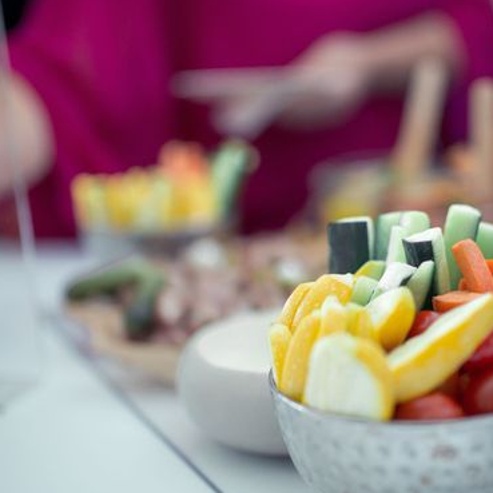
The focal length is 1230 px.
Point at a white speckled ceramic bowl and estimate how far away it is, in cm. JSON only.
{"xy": [425, 462], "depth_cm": 47.1}
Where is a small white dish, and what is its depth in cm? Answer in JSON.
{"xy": [231, 384], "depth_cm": 57.5}
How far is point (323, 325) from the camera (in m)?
0.484
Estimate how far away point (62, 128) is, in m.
0.988
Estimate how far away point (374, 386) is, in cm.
46.7
